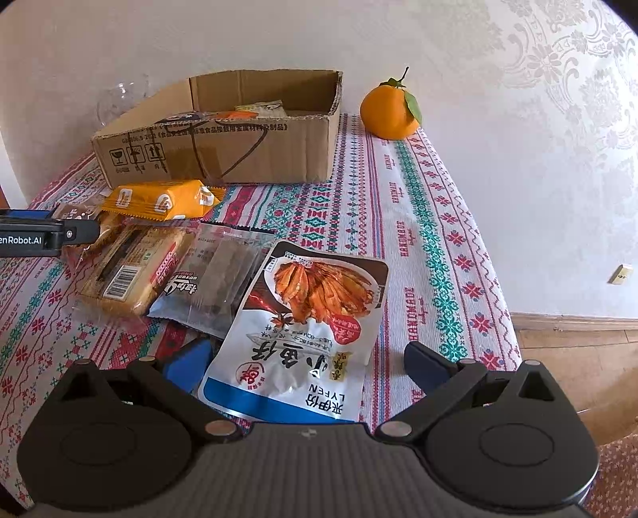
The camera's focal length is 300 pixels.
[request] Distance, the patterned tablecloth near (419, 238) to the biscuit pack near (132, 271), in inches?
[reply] 8.1
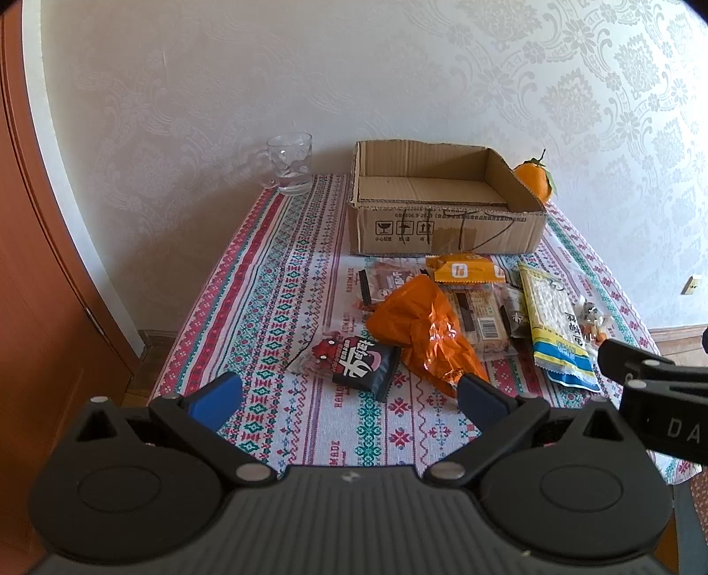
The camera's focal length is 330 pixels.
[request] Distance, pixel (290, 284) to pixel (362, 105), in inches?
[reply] 14.1
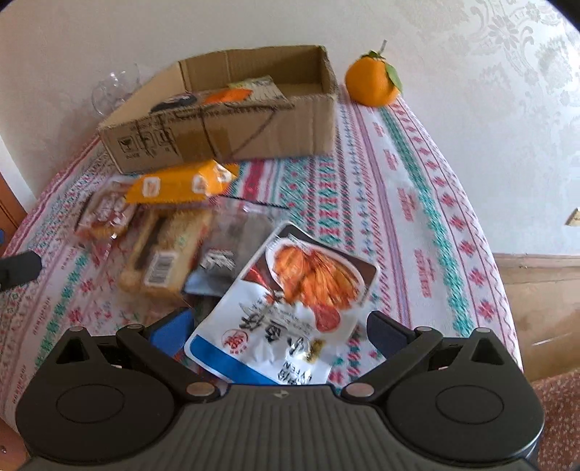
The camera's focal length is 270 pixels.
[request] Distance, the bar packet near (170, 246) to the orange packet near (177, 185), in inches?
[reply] 1.7
